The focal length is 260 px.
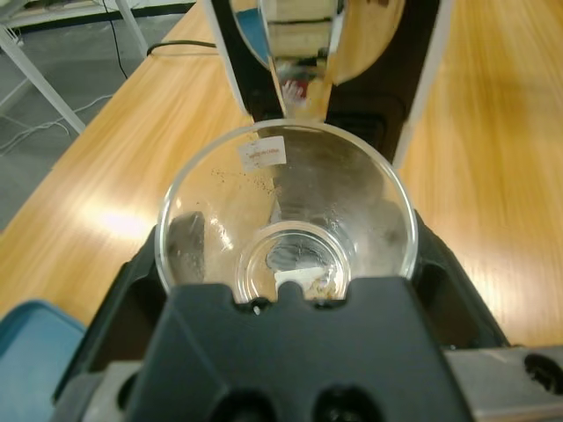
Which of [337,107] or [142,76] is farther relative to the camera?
[142,76]

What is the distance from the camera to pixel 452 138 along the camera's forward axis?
0.876 feet

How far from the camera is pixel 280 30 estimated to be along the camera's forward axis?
8.6 cm

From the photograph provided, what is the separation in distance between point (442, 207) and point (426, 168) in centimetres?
4.6

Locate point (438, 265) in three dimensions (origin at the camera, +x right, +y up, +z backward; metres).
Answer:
(0.049, -0.012, -0.085)

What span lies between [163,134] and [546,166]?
41.9 centimetres

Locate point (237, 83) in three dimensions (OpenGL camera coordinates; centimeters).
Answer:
(-2.5, 7.3, -13.2)

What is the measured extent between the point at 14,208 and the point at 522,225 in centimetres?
210.2

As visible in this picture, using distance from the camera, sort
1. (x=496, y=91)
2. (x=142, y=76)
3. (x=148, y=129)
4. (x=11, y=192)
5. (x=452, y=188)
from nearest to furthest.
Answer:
(x=452, y=188), (x=496, y=91), (x=148, y=129), (x=142, y=76), (x=11, y=192)

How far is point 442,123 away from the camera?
0.279 metres

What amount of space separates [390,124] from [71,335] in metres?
0.291

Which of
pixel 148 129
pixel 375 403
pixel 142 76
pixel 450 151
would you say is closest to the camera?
pixel 375 403

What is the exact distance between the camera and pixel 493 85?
0.974ft

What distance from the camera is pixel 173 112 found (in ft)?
1.176

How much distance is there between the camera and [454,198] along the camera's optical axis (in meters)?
0.233

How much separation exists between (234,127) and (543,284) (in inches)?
13.10

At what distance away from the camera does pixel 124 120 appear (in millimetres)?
366

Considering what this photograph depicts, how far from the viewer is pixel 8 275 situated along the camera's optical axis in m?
0.264

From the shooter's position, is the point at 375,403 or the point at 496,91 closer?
the point at 375,403

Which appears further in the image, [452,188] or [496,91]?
[496,91]

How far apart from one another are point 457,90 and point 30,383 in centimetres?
50.8

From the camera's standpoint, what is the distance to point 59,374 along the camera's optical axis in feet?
0.672

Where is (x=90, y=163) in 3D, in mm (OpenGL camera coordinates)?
(-251, 82, -331)
